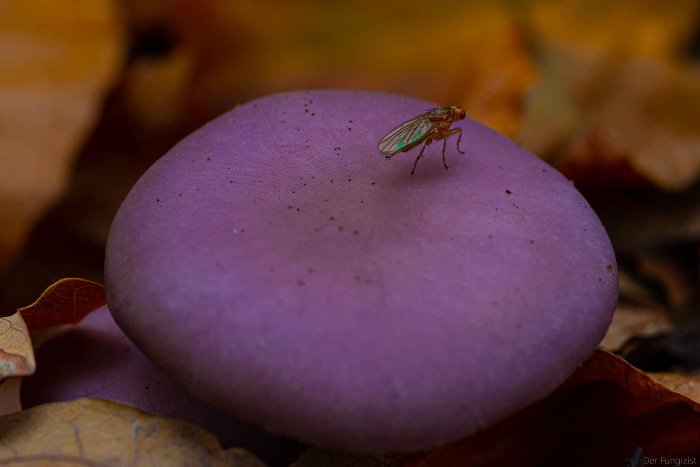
| the purple mushroom cap at (357, 272) len | 4.5 cm |
| distance the purple mushroom cap at (357, 272) to the small fly at (423, 132) | 1.8 cm |
